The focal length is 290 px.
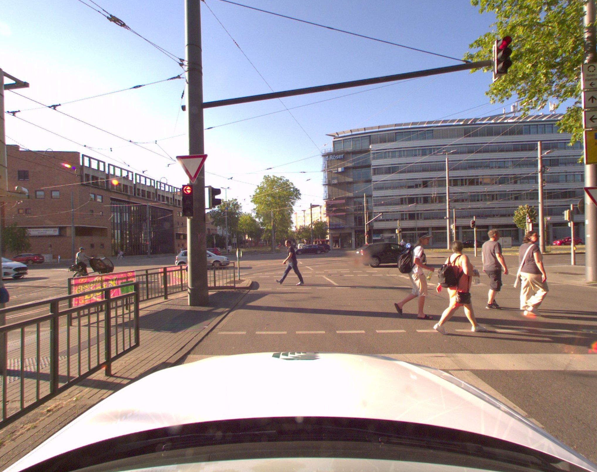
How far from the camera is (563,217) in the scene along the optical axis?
1712 cm

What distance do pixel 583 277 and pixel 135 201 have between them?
76528 mm

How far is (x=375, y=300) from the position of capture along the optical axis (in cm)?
782

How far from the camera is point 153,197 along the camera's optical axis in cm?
7560

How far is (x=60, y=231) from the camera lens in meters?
59.0

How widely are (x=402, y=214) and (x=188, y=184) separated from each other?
5833cm

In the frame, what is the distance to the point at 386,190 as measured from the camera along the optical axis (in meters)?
60.2

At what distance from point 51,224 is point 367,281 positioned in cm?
6270

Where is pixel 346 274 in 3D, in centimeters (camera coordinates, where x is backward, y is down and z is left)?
(-1456, 194, -246)

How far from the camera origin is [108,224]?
59.6m

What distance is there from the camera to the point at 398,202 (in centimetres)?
5975

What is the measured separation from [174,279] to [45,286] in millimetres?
9220

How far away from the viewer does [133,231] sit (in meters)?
64.4

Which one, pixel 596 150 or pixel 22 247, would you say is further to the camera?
pixel 22 247

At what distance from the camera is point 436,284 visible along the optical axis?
16.3ft

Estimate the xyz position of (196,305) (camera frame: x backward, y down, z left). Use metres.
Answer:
(-7.34, 1.79, 2.67)

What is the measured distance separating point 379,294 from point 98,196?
216ft

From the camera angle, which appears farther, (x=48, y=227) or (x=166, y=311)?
(x=48, y=227)

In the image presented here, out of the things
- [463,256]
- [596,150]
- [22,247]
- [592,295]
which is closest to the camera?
[463,256]

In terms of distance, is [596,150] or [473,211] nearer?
[596,150]

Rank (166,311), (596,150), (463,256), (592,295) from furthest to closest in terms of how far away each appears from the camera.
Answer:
(596,150), (592,295), (166,311), (463,256)

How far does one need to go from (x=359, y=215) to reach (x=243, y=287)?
5658 centimetres

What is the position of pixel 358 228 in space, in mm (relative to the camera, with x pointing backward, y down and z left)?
(-62966, -1619, -13043)
